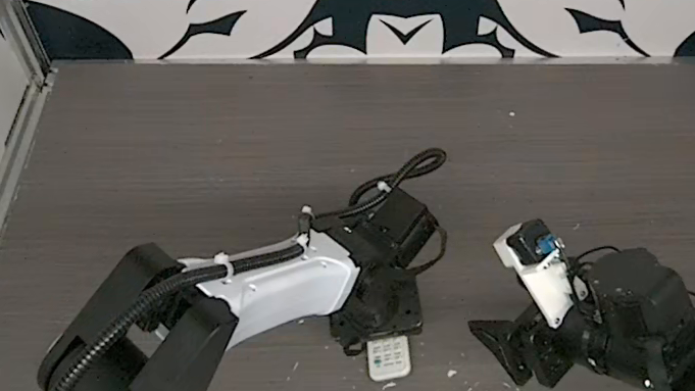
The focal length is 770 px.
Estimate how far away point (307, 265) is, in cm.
62.7
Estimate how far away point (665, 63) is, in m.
1.268
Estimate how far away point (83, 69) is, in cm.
124.0
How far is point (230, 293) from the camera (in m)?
0.536
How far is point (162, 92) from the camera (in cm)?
125.8
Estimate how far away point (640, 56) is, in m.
1.274
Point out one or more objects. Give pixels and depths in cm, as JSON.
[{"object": "white remote control", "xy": [389, 361], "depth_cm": 89.7}]
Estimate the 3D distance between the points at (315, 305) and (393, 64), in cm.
65.8
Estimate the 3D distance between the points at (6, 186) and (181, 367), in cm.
77.5
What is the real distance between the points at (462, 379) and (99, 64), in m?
0.755
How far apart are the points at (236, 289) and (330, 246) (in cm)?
15.1
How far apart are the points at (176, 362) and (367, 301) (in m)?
0.253
